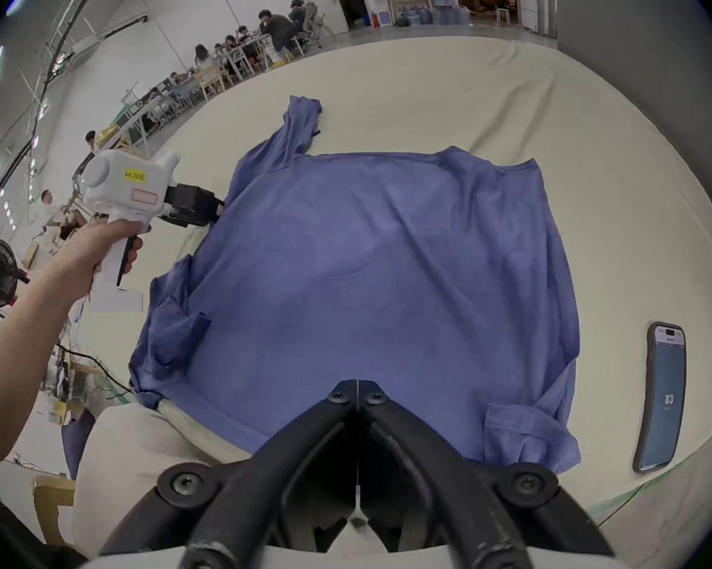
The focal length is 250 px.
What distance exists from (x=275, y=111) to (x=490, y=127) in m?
0.53

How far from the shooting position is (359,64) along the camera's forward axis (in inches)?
22.86

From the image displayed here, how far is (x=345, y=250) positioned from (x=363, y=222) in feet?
0.13

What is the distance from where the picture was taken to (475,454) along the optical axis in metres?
0.14

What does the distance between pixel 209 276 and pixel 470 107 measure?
0.49 meters

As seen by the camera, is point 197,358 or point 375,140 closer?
point 197,358

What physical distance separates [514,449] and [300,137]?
1.662ft

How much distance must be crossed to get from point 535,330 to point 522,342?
0.02m

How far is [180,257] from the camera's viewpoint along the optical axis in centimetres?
34.0

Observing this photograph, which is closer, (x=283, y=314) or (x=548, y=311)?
(x=548, y=311)

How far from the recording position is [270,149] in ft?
1.24

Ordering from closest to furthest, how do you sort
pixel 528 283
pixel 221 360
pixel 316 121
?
1. pixel 528 283
2. pixel 221 360
3. pixel 316 121

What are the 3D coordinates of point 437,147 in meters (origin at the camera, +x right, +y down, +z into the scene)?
(0.113, -0.189, 0.294)

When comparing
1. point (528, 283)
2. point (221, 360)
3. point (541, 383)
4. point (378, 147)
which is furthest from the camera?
point (378, 147)

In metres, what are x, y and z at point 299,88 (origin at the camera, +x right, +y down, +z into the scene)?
(-0.174, -0.594, 0.581)

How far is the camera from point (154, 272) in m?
0.35

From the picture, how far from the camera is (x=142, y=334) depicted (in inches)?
10.83

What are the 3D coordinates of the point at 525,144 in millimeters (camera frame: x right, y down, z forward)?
(243, -198, 258)

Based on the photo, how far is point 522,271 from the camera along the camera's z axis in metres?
0.19

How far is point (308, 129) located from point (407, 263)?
34.1cm

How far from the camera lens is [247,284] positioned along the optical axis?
26.3 centimetres

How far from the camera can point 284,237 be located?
0.928 feet
